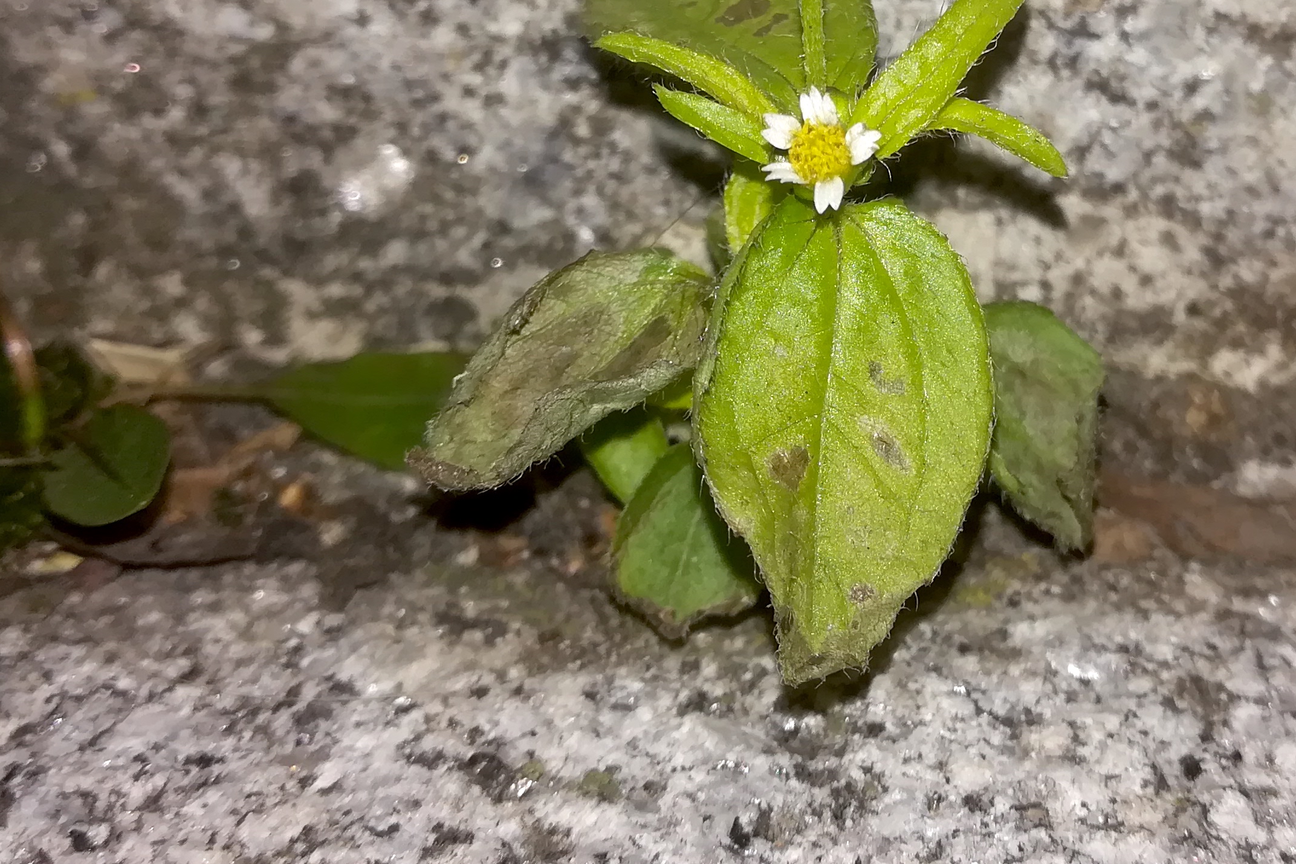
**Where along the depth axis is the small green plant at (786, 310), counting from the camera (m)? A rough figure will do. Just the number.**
0.08

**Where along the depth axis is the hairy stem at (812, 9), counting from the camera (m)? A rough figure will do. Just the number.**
0.09

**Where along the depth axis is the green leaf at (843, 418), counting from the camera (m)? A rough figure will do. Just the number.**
0.08

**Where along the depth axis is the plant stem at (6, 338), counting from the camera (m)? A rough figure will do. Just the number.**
0.10

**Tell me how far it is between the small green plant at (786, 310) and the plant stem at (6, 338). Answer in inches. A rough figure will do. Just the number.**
2

